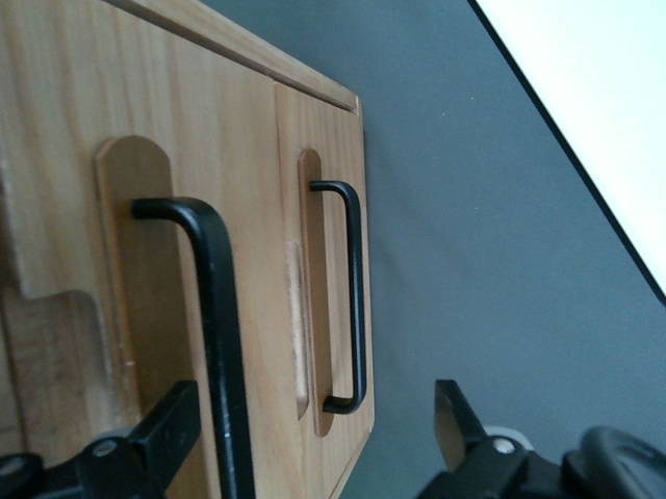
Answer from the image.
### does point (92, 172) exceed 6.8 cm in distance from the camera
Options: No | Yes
Yes

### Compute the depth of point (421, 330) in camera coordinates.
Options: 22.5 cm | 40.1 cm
40.1 cm

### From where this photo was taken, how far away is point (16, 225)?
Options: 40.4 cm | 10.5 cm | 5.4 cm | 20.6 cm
10.5 cm

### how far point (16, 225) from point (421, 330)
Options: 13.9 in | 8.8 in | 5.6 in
13.9 in

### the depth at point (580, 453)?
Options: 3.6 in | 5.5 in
3.6 in

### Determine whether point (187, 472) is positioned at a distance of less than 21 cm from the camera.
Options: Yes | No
Yes

